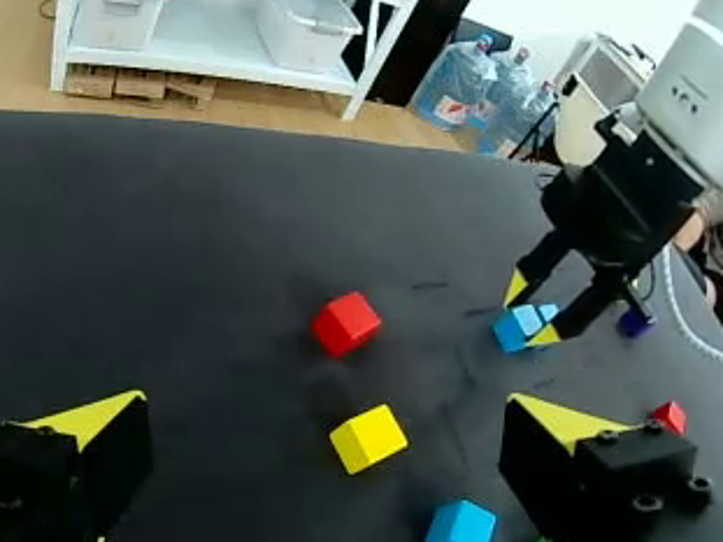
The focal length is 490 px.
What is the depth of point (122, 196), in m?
0.347
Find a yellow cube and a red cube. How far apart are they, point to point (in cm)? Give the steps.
Yellow cube: pixel (366, 438), depth ≈ 26.6 cm
Red cube: pixel (345, 322), depth ≈ 31.7 cm
Difference in the image plane ≈ 6.2 cm
Depth difference = 31.7 - 26.6 = 5.1 cm
Straight-line distance = √(difference in the image plane² + depth difference²) = √(6.2² + 5.1²) = 8.0 cm
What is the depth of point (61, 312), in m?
0.269
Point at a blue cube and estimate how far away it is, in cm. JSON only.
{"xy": [459, 536], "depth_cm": 24.0}
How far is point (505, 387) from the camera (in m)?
0.372
